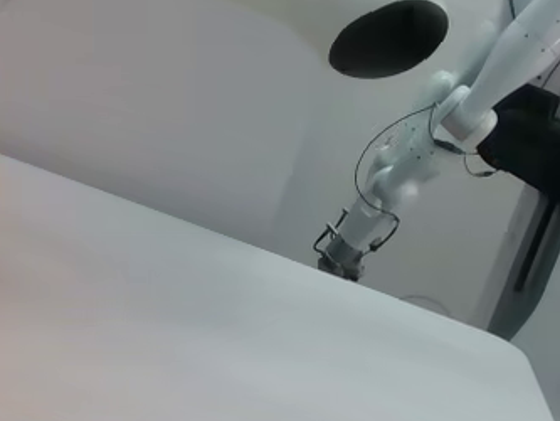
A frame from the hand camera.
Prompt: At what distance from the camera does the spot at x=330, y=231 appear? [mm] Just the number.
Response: 2079

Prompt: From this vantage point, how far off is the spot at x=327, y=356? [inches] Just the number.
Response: 23.4

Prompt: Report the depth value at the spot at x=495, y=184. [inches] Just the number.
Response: 98.0

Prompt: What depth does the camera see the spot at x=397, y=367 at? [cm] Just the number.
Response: 61.6

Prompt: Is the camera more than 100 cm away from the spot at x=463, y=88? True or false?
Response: True.

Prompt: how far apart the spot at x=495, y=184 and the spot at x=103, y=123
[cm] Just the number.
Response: 181.3

